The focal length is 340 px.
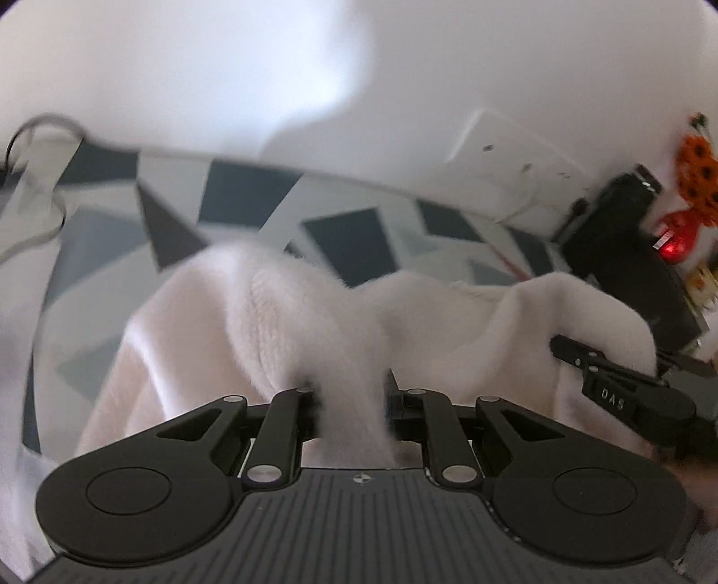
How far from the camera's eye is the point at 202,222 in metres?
0.287

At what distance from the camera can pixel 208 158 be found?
347 millimetres

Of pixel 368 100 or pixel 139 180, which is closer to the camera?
pixel 139 180

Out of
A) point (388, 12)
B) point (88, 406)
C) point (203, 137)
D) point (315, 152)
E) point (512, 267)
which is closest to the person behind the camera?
point (88, 406)

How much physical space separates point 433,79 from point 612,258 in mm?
540

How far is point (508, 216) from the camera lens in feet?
1.721

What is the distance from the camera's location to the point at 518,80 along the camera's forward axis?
1.095 feet

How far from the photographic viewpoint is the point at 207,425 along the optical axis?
8.0 cm

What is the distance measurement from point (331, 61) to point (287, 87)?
0.184 feet

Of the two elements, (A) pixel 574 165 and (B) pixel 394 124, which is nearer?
(B) pixel 394 124

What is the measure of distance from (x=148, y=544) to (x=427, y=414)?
73 mm

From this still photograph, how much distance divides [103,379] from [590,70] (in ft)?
2.126

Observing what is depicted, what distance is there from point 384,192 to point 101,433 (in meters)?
0.411

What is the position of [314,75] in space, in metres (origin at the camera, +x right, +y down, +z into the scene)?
(-0.051, -0.238, 0.305)

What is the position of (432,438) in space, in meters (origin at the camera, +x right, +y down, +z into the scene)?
(0.017, 0.034, 0.073)

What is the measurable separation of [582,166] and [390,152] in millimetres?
354

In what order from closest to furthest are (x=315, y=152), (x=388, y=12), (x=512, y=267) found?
(x=388, y=12) → (x=315, y=152) → (x=512, y=267)

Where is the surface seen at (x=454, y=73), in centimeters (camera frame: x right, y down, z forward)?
(11.0, -26.2, 32.3)

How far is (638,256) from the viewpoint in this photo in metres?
0.511

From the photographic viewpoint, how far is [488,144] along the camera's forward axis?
0.410 metres

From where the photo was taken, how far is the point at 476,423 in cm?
8.8

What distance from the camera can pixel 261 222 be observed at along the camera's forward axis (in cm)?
31.6

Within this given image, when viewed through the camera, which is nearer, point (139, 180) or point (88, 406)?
point (88, 406)
